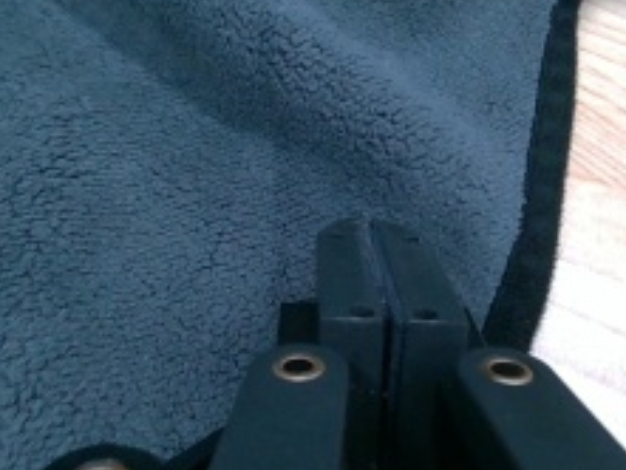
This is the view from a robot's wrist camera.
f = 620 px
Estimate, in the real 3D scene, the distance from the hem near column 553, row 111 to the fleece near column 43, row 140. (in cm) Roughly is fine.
About 10 cm.

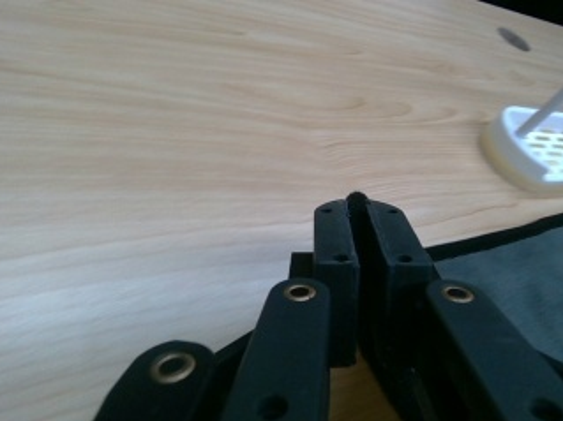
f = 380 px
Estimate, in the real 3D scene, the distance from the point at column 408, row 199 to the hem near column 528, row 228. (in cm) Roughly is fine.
About 9 cm.

